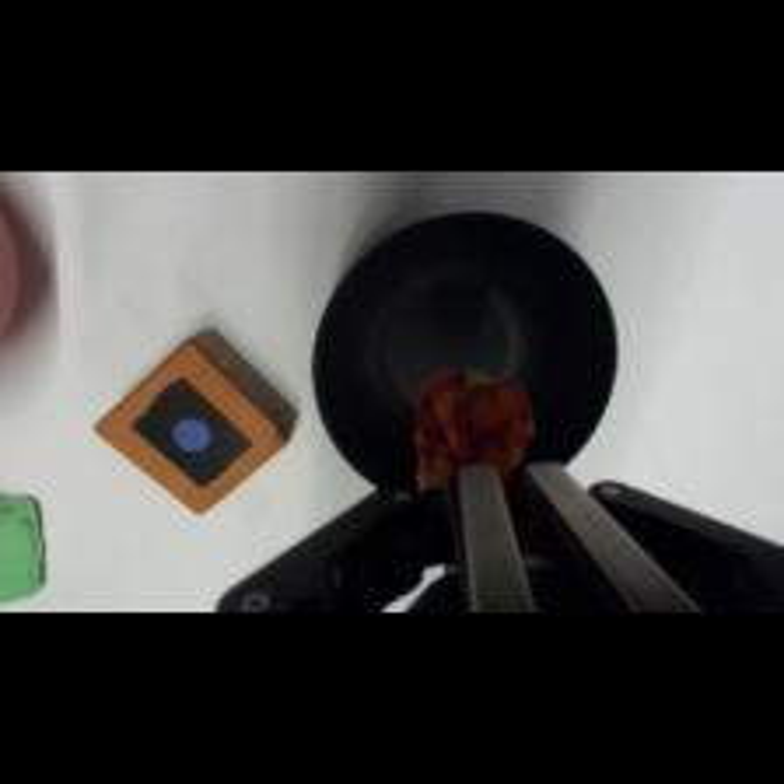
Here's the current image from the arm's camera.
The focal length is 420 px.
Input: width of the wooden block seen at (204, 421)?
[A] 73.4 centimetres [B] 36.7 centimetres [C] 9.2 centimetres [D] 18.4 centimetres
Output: [C]
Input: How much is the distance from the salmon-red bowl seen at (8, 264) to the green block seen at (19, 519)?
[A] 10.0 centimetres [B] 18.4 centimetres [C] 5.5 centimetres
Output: [B]
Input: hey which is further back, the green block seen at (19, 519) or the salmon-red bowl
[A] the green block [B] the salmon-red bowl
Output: [A]
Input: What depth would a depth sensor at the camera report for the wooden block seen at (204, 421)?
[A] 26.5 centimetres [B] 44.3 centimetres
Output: [A]
